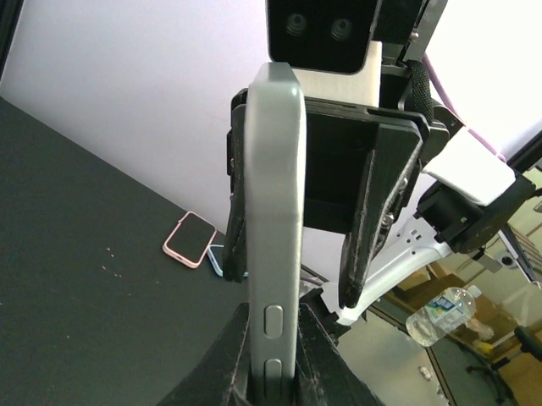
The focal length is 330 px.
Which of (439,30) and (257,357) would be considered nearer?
(257,357)

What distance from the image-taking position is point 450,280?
2765 millimetres

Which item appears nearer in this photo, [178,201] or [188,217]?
[188,217]

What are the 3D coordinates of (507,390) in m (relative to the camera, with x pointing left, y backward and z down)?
(-2.010, -2.817, 1.584)

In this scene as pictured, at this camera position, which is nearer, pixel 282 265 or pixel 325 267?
pixel 282 265

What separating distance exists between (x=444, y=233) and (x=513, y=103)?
42.1cm

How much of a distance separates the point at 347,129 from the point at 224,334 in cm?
10.9

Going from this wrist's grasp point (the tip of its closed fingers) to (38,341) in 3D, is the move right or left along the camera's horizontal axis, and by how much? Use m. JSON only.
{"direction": "left", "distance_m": 0.269}

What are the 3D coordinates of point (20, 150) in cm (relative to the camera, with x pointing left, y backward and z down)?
(44.3, -58.0, -9.7)

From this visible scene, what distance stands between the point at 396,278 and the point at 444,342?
115.62 inches

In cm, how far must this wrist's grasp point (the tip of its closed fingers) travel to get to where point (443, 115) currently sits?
24.7

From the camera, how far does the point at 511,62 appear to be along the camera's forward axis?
640mm

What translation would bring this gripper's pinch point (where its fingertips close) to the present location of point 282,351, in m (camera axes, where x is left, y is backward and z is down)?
(-0.001, 0.032, -0.005)

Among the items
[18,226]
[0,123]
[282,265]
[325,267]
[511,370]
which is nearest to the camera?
[282,265]

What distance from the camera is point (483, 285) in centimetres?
286.8

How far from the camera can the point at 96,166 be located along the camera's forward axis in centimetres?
67.1

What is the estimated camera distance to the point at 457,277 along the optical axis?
275.9 centimetres

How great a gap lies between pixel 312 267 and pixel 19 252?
64.0 centimetres

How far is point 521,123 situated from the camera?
0.691 metres

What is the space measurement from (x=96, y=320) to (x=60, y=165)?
1.076 feet

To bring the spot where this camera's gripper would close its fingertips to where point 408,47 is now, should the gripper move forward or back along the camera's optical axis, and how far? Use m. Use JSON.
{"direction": "forward", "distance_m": 0.118}

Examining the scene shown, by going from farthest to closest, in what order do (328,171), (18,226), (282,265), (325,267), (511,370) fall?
(511,370)
(325,267)
(18,226)
(328,171)
(282,265)

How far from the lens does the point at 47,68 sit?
2.265ft

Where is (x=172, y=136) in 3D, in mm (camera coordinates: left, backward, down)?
(223, -742, -153)

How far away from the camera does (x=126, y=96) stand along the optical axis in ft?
2.322

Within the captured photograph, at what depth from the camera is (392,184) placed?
0.144 meters

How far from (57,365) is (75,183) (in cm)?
34.0
